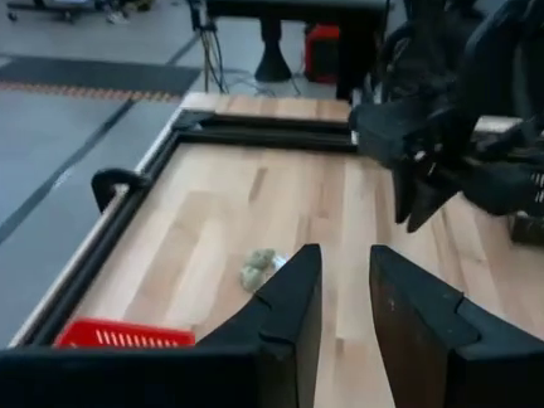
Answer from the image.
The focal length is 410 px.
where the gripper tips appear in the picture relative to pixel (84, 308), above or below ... above
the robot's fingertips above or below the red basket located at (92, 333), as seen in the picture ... above
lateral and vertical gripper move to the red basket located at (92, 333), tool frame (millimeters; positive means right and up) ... [-199, -179]
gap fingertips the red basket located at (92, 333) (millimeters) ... 328
